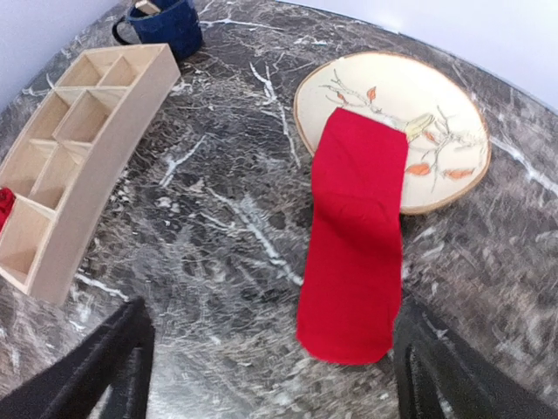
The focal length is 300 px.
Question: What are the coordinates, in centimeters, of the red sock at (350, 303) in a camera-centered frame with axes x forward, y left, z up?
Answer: (21.6, -6.1, -7.1)

